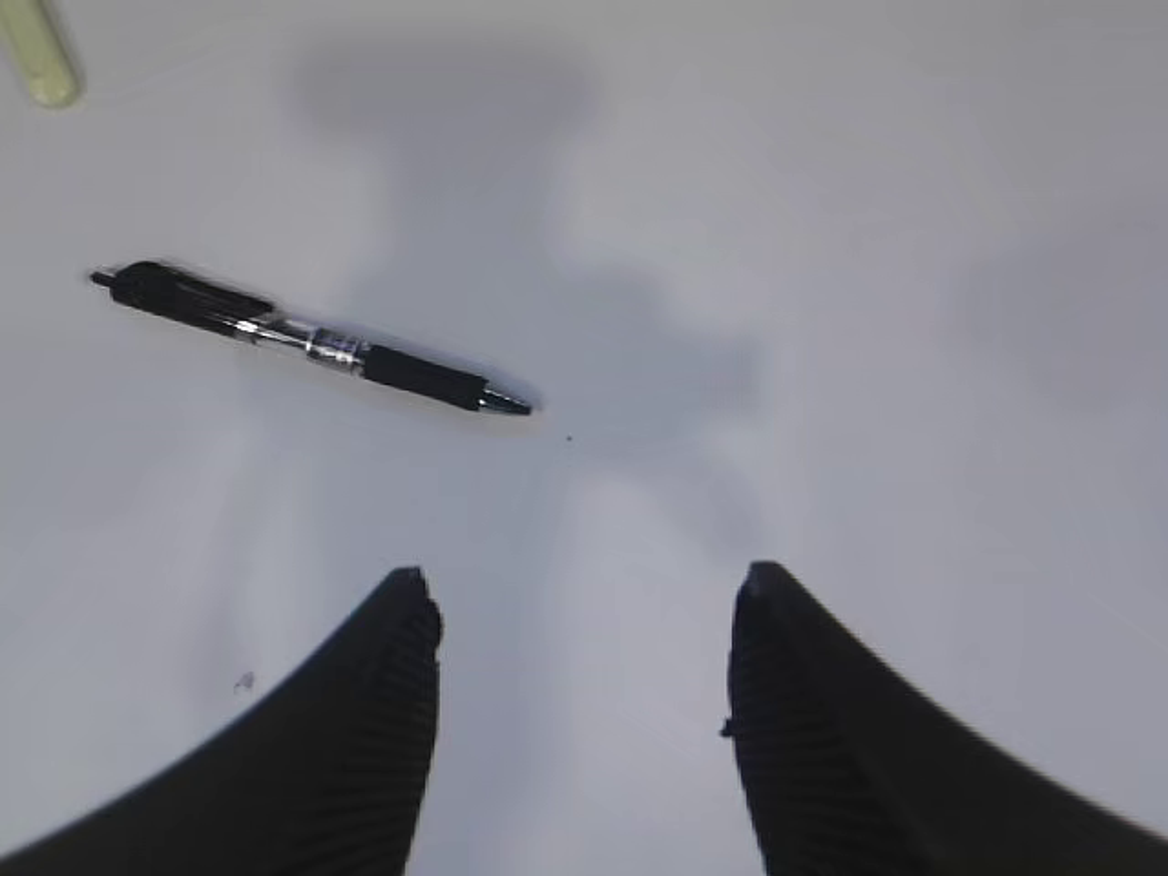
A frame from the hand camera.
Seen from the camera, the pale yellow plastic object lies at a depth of 295mm.
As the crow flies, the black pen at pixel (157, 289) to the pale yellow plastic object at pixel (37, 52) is 90mm.
